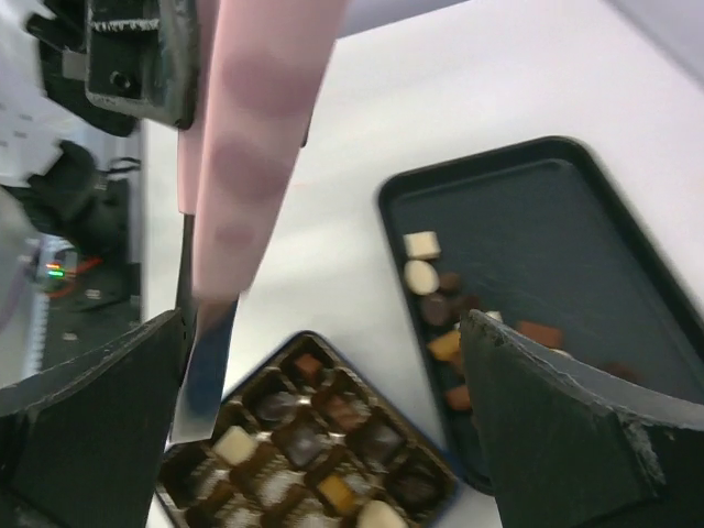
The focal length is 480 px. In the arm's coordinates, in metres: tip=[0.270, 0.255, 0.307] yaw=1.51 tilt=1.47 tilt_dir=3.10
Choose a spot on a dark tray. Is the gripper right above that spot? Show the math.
Dark tray: pixel (543, 244)
Going straight down, the gripper lands at: (376, 476)
Gap right in the picture ≈ 0.182 m
Gap up in the picture ≈ 0.219 m
Picture right, in the arm's axes = (cos(yaw), sin(yaw)) = (cos(1.51), sin(1.51)) = (0.061, 0.998)
Picture up, in the arm's axes = (-sin(yaw), cos(yaw)) = (-0.998, 0.061)
Move = gap right × picture right + gap up × picture up = 0.182 × (0.061, 0.998) + 0.219 × (-0.998, 0.061) = (-0.207, 0.195) m
Goal = tip + move = (0.270, 0.255) + (-0.207, 0.195) = (0.063, 0.450) m
Distance to move = √((-0.207)² + 0.195²) = 0.284 m
Lined up (within 0.02 m)? 0.284 ≥ 0.02, so no
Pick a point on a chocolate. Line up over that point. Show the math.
Chocolate: pixel (275, 407)
Going straight down, the gripper lands at: (376, 476)
Gap right in the picture ≈ -0.087 m
Gap up in the picture ≈ 0.059 m
Picture right, in the arm's axes = (cos(yaw), sin(yaw)) = (cos(1.51), sin(1.51)) = (0.061, 0.998)
Picture up, in the arm's axes = (-sin(yaw), cos(yaw)) = (-0.998, 0.061)
Move = gap right × picture right + gap up × picture up = -0.087 × (0.061, 0.998) + 0.059 × (-0.998, 0.061) = (-0.064, -0.083) m
Goal = tip + move = (0.270, 0.255) + (-0.064, -0.083) = (0.206, 0.172) m
Distance to move = √((-0.064)² + (-0.083)²) = 0.105 m
Lined up before moving (within 0.02 m)? 0.105 ≥ 0.02, so no
